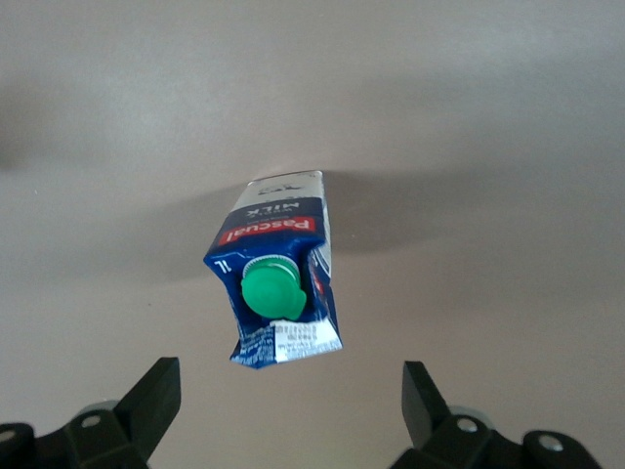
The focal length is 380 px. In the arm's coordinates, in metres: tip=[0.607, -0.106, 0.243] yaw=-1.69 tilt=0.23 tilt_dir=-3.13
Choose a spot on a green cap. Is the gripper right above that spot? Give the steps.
Green cap: at (274, 295)
Spot straight below the gripper: (293, 326)
Error right in the picture ≈ -0.009 m
Error up in the picture ≈ 0.020 m
Picture right, in the arm's axes = (cos(yaw), sin(yaw)) = (cos(-1.69), sin(-1.69)) = (-0.119, -0.993)
Picture up, in the arm's axes = (-sin(yaw), cos(yaw)) = (0.993, -0.119)
Move = error right × picture right + error up × picture up = -0.009 × (-0.119, -0.993) + 0.020 × (0.993, -0.119) = (0.021, 0.007) m
Goal = tip + move = (0.607, -0.106) + (0.021, 0.007) = (0.628, -0.099) m
Length of the move = √(0.021² + 0.007²) = 0.022 m
Lined up (within 0.02 m)? 0.022 ≥ 0.02, so no
